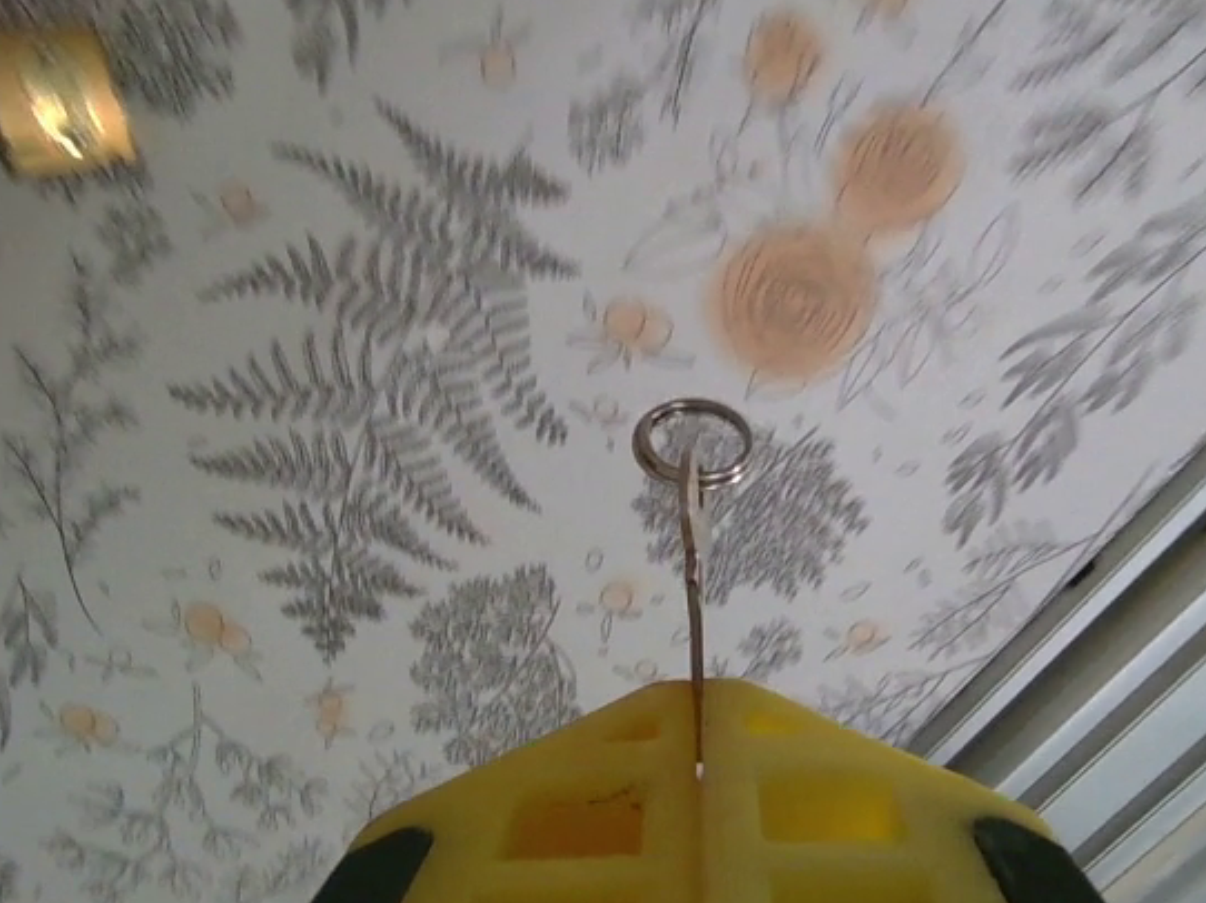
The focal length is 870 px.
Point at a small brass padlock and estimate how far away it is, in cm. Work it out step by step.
Location: (47, 107)
Edges: (47, 30), (52, 174)
Size in the image = √((52 - 47)² + (174 - 30)²) = 144 px
Actual size ≈ 3.1 cm
Distance = focal length · actual size / size in the image = 870 · 3.1 / 144 = 18.7 cm
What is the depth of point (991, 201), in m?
0.210
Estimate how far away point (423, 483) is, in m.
0.237
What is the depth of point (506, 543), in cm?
24.3
